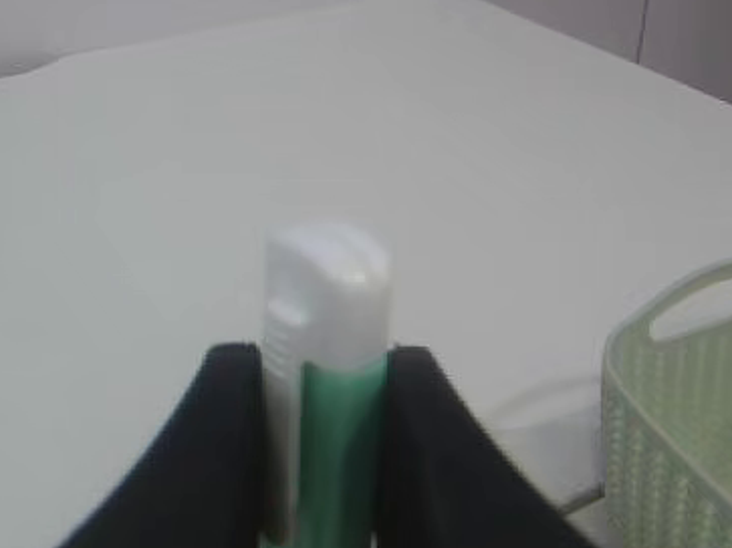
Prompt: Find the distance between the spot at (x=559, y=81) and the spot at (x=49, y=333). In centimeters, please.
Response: 46.9 cm

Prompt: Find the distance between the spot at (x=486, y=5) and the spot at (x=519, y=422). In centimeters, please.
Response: 59.9 cm

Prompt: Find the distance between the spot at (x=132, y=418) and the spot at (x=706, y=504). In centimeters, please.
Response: 25.5 cm

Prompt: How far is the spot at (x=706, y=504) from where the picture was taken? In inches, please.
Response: 12.3 in

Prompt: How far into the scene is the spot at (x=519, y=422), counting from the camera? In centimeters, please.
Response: 46.6 cm

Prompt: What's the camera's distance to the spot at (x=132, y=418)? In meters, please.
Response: 0.460 m

